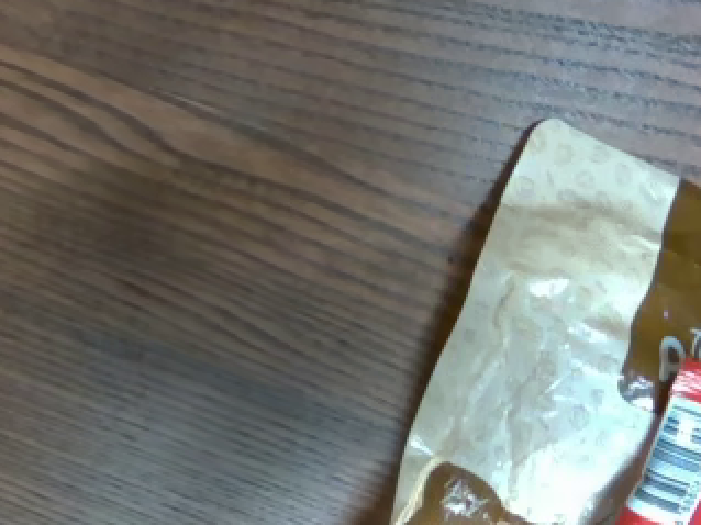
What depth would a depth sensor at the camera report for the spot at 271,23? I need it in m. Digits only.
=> 0.200
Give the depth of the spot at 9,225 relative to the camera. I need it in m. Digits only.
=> 0.211
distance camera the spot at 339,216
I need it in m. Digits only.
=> 0.210
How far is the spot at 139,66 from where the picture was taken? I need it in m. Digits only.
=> 0.202
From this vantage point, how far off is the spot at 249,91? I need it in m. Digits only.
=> 0.203
